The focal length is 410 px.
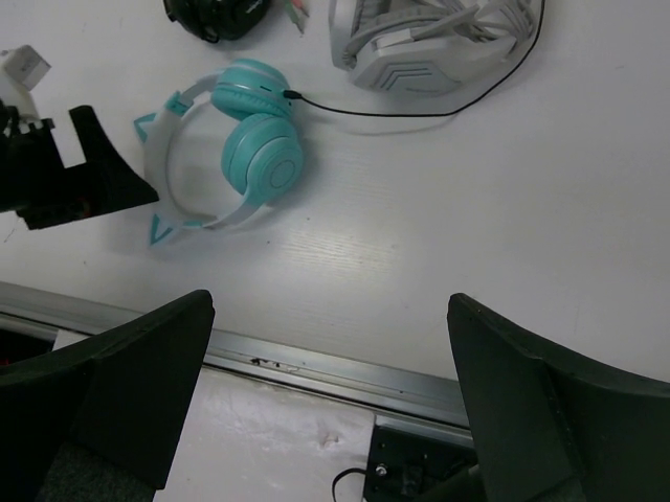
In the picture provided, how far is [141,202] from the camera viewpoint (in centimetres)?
43.9

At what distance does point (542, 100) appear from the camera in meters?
0.403

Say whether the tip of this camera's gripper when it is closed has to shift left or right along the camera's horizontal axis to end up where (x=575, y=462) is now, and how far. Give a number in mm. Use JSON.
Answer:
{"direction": "right", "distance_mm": 44}

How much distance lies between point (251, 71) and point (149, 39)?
9.37 inches

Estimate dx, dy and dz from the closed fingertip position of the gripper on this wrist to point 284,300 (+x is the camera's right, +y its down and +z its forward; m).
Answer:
(-0.059, 0.038, 0.295)

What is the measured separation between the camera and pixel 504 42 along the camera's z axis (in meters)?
0.370

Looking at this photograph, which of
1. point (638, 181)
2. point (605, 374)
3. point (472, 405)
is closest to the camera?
point (605, 374)

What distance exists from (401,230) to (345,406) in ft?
0.604

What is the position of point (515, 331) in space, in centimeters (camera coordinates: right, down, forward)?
(4.3, 2.1, 10.3)

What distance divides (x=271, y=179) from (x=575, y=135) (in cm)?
29.8

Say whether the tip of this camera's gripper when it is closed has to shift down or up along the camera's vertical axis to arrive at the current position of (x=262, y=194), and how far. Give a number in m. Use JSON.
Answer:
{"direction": "up", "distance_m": 0.074}

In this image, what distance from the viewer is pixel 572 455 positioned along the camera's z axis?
0.068 metres

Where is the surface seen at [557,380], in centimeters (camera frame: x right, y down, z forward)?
(3.8, 2.4, 7.3)

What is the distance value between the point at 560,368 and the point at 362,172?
0.378m

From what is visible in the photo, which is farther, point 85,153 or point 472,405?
point 85,153

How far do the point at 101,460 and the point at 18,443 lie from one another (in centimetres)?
2.4

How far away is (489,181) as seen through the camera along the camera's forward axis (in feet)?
1.331

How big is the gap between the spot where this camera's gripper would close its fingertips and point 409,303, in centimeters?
27.2

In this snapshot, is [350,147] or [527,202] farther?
[350,147]

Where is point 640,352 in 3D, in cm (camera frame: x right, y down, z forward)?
(25.7, 9.1, 35.2)

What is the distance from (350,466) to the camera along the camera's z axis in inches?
15.52

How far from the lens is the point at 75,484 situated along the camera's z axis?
77mm

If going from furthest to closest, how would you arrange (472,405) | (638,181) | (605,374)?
(638,181)
(472,405)
(605,374)

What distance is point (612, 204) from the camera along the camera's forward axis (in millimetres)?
374

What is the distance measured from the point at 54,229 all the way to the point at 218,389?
0.322 meters

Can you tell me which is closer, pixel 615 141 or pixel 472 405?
pixel 472 405

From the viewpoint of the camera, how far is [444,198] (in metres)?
0.415
